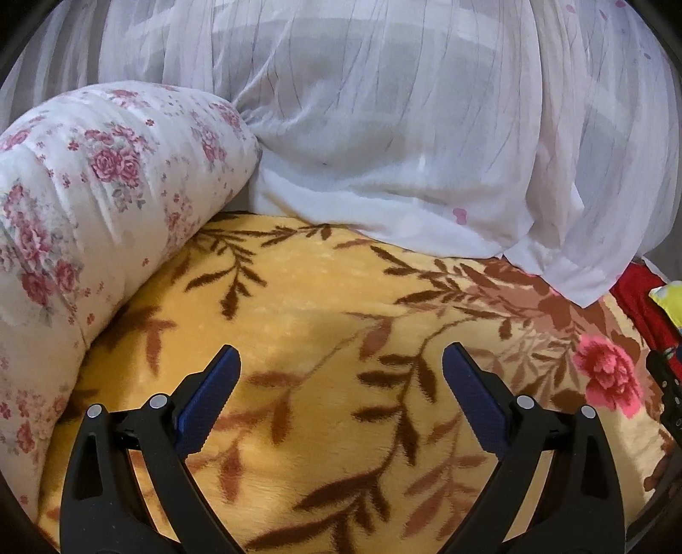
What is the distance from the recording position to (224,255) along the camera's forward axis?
0.35 meters

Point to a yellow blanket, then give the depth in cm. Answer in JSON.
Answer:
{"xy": [298, 290], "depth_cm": 31.5}

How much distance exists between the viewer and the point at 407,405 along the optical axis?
0.20 m

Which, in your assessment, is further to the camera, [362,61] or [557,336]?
[362,61]

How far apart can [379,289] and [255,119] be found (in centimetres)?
40.1

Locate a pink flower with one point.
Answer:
[607,375]

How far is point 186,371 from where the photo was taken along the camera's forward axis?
0.19 m

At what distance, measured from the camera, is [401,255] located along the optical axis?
0.41 meters

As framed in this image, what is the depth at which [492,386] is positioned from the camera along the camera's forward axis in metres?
0.08

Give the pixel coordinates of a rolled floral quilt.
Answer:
[97, 200]

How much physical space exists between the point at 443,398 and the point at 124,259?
0.32 metres

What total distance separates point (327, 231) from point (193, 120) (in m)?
0.29

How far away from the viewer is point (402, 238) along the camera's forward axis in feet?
1.43

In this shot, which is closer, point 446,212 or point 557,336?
point 557,336

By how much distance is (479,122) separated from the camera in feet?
1.07

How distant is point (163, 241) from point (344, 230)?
0.969 ft

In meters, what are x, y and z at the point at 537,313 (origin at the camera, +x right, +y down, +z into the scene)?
(0.306, 0.058, 0.329)

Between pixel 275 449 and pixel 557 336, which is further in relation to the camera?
pixel 557 336

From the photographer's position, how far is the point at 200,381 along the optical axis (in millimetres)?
79

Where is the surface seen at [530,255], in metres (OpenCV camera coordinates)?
(0.364, -0.043, 0.417)
